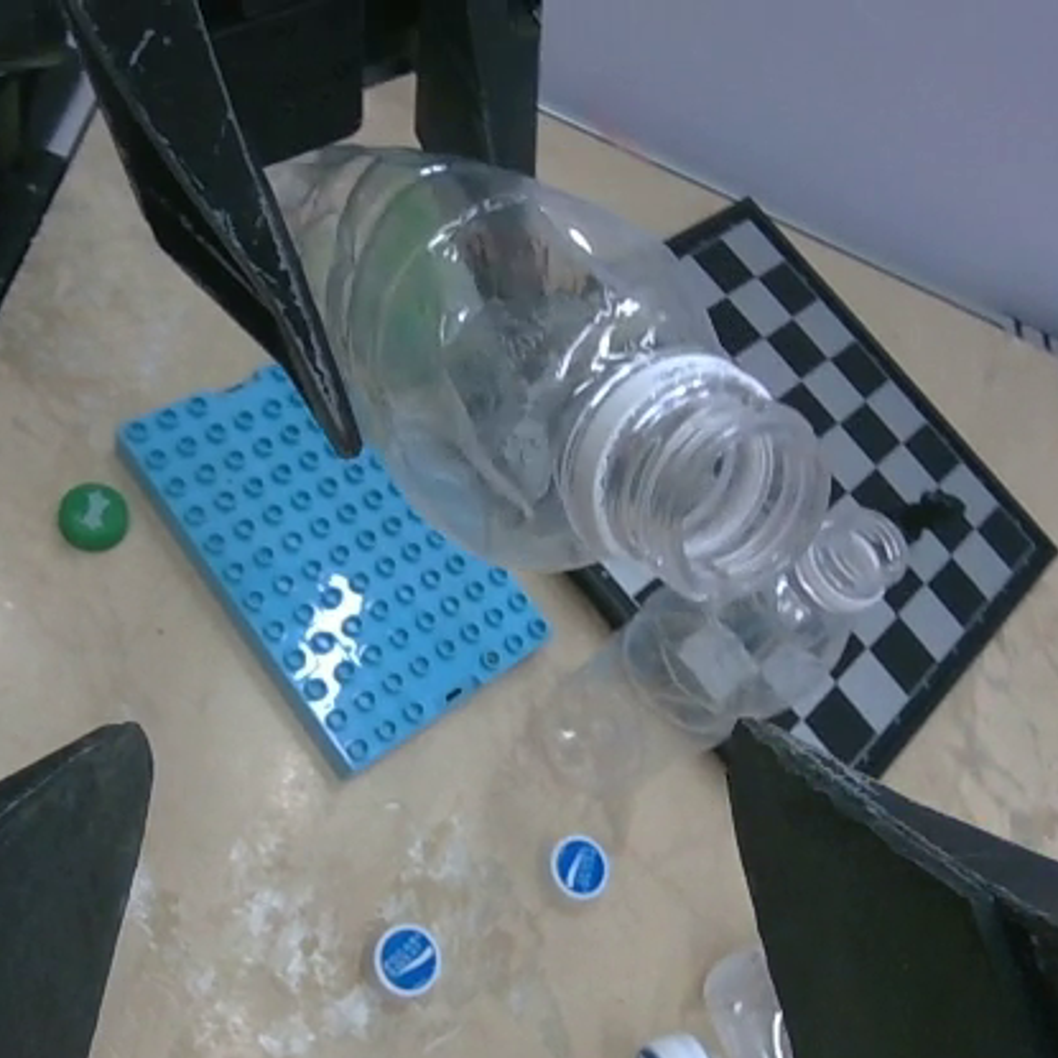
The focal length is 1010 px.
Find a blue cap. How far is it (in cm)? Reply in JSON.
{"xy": [406, 954], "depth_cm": 41.2}
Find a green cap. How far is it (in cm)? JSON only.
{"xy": [95, 516], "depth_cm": 43.7}
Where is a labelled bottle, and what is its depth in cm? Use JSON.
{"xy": [546, 396], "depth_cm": 14.4}
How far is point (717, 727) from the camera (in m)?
0.397
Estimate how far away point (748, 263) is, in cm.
64.7
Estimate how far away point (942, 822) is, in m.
0.102
